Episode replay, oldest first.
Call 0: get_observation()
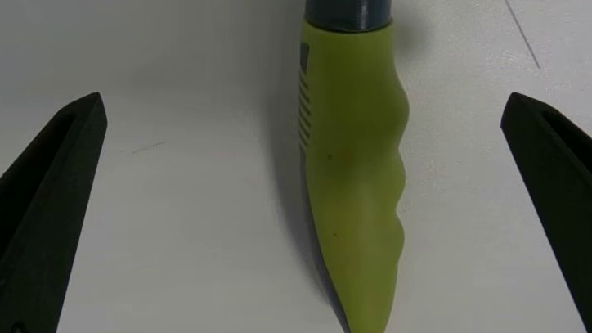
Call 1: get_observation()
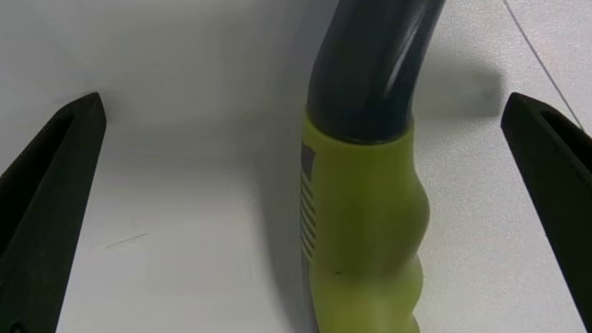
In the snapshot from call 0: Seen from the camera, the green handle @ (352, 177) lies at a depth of 14 cm.
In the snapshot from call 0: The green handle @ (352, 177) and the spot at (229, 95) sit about 5 cm from each other.
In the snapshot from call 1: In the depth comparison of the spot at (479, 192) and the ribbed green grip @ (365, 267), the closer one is the ribbed green grip @ (365, 267).
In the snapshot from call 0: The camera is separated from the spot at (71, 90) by 15 cm.
